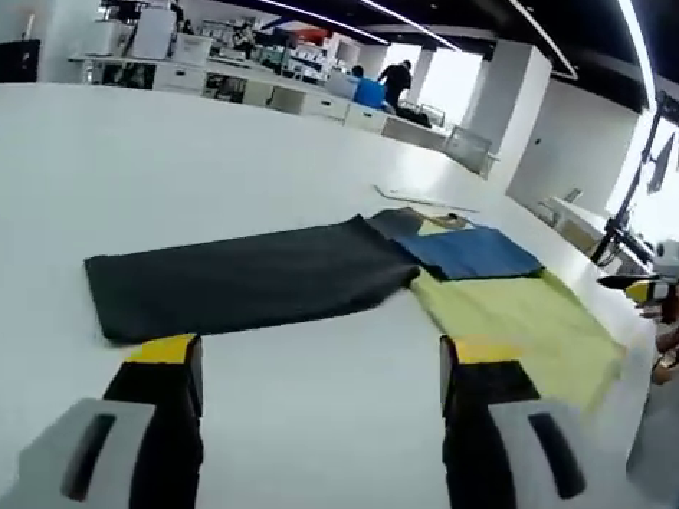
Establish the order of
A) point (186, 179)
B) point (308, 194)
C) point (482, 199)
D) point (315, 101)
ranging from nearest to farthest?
1. point (186, 179)
2. point (308, 194)
3. point (482, 199)
4. point (315, 101)

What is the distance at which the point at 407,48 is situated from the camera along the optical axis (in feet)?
17.364

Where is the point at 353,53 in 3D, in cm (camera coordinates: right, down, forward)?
(30.0, -350.5, 449.6)

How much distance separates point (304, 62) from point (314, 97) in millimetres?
3645

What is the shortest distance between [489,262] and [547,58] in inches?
191.44

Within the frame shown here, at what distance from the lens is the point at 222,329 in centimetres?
20.4

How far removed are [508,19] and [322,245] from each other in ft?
14.867

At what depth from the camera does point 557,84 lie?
3.547 m

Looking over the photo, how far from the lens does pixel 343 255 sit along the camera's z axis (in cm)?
33.8

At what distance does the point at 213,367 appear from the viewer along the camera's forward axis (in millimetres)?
176

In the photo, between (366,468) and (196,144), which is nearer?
(366,468)

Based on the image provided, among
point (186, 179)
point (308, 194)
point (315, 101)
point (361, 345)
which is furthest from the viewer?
point (315, 101)

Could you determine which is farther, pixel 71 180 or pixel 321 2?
pixel 321 2

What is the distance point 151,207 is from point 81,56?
2.236 metres

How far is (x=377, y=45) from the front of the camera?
5.749m

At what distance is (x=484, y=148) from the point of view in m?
2.638

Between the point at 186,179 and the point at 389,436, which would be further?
the point at 186,179

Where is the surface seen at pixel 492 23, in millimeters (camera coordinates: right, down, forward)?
(2385, -3259, 3067)

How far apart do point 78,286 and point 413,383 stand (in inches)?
10.67

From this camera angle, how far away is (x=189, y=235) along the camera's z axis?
0.901 ft

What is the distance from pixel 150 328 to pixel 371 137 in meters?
1.047

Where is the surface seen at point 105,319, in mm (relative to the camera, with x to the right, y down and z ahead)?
(-159, 53, 161)

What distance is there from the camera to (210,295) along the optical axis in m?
0.225
